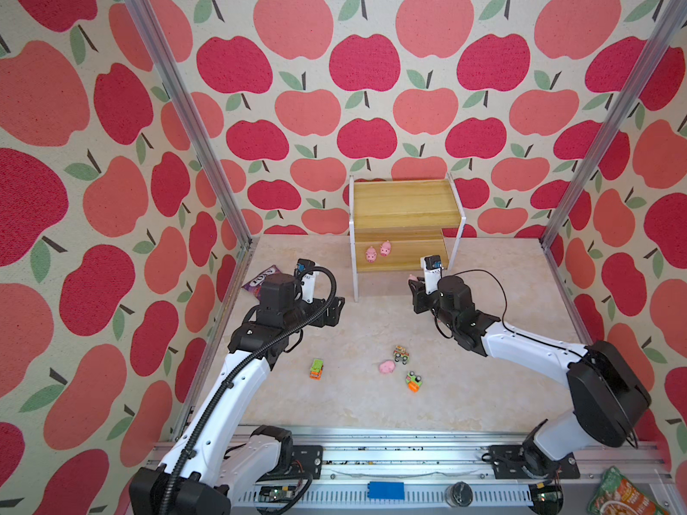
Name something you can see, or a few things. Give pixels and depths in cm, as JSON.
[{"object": "orange green toy car", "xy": [316, 371], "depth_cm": 87.5}, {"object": "yellow green toy car", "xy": [400, 354], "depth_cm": 90.3}, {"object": "orange toy car with eyes", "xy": [414, 381], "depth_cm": 85.9}, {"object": "blue block on rail", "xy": [375, 490], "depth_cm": 70.3}, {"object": "purple candy bag", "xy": [254, 285], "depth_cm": 106.2}, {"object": "round black knob", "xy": [459, 494], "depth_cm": 62.8}]
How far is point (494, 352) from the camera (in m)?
0.615
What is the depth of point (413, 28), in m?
0.773
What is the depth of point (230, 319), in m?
1.019
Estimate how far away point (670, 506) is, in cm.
69.9
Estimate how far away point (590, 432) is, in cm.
47.9
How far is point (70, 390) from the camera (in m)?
0.559
